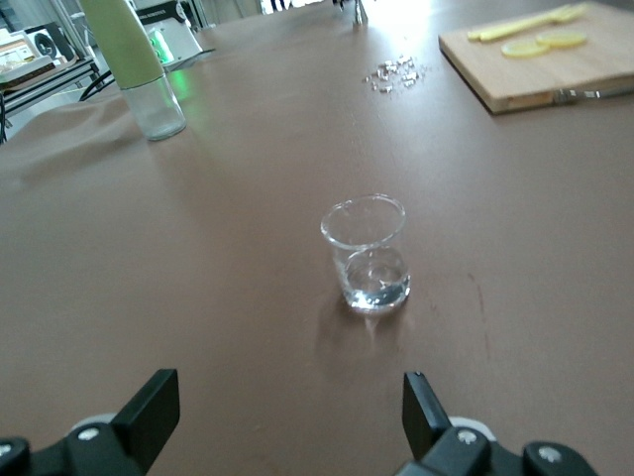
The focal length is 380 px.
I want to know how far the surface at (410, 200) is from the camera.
Roughly 32.6 cm.
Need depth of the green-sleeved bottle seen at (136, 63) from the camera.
54.2 cm.
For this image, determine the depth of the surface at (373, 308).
About 24.1 cm from the camera.
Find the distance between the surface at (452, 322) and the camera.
The depth is 22.2 cm.
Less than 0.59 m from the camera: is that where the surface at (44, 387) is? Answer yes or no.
Yes
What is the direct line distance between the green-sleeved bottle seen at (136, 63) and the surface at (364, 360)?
They're about 53.8 cm apart.
